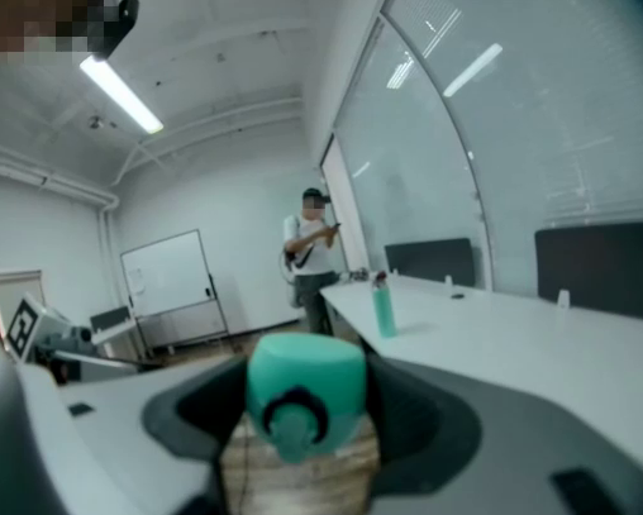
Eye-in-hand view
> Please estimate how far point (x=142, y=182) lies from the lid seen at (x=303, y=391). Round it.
Somewhere around 423 cm.
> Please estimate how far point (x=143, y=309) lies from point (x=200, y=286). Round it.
Somewhere around 91 cm.
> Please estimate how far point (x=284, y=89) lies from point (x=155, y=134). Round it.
Somewhere around 212 cm.
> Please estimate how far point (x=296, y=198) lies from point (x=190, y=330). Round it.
Somewhere around 279 cm.
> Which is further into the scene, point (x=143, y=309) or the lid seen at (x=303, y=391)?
Point (x=143, y=309), by depth.
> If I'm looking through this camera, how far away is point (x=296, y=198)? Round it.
About 296 cm from the camera.
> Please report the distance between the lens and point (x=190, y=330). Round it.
About 258 cm from the camera.
